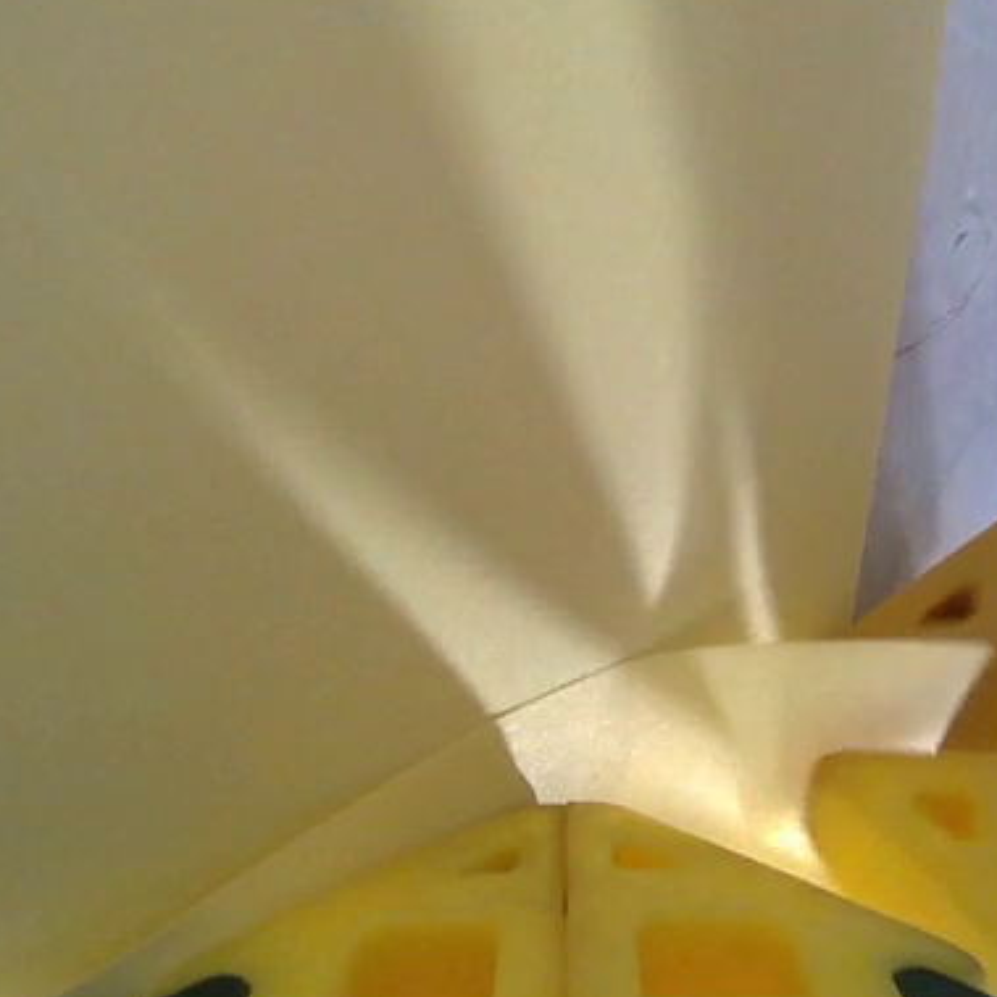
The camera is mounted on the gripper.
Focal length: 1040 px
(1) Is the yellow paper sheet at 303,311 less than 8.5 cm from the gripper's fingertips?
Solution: Yep.
